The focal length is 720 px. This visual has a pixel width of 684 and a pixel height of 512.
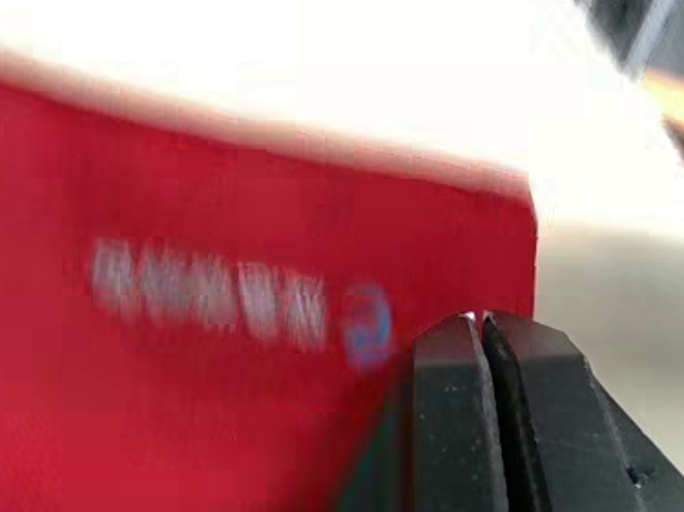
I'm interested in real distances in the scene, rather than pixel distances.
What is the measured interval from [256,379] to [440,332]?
0.029 meters

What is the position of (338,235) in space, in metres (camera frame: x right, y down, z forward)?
(0.000, -0.003, 0.111)

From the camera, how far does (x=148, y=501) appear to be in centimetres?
8.5

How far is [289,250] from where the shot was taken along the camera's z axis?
10.9cm

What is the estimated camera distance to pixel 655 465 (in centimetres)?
6.3

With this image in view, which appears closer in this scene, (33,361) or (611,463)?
(611,463)

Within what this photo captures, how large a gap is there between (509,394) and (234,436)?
0.039 metres

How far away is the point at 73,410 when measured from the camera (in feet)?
0.307

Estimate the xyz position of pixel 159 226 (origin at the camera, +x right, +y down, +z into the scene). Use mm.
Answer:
(-27, -4, 109)

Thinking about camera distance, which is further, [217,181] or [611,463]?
[217,181]

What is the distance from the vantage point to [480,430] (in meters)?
0.065

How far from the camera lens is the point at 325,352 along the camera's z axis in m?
0.100

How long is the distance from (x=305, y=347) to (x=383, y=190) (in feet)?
0.102

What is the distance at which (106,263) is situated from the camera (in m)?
0.105

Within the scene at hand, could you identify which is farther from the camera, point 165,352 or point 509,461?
point 165,352

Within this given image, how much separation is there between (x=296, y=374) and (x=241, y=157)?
0.040m

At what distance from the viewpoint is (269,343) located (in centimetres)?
10.1

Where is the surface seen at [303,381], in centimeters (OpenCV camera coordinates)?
(-0.5, 1.7, 9.8)

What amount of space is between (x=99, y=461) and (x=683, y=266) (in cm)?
20.4

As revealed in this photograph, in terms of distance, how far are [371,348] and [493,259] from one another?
25 mm

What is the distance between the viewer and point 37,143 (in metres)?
0.114
